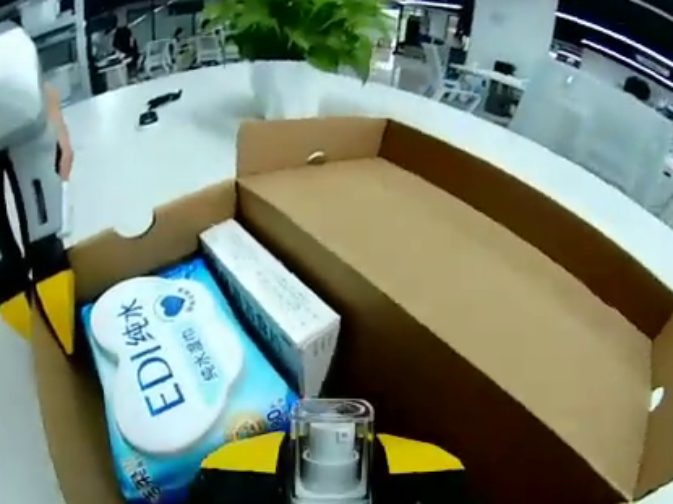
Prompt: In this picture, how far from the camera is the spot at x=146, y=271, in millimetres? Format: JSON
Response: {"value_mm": 206}

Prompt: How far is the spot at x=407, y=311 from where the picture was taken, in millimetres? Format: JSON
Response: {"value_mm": 143}

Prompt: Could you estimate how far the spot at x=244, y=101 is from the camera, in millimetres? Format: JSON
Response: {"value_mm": 799}

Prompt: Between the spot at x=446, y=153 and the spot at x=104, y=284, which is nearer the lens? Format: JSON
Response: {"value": "spot at x=104, y=284"}

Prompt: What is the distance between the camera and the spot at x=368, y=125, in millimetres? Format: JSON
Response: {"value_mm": 296}

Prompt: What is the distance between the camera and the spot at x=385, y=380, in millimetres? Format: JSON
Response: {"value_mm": 165}

